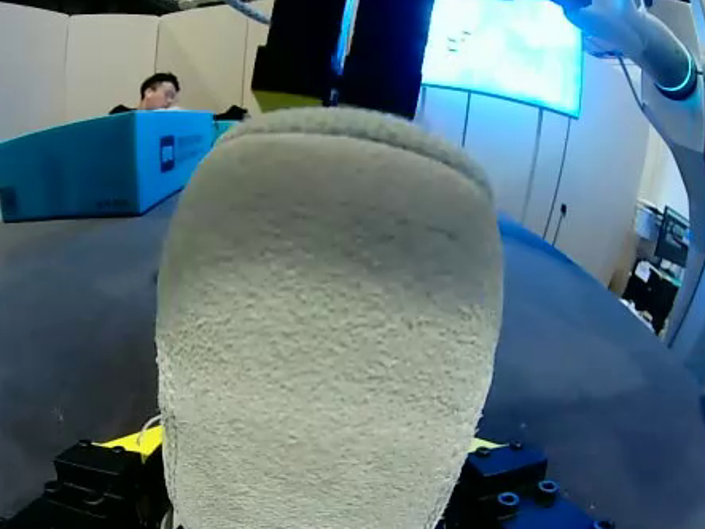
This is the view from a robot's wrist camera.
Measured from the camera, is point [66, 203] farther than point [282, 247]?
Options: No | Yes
Yes
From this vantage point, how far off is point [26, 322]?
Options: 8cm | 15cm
15cm
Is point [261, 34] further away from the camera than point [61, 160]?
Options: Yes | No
Yes
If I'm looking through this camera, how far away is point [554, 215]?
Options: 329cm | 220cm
220cm
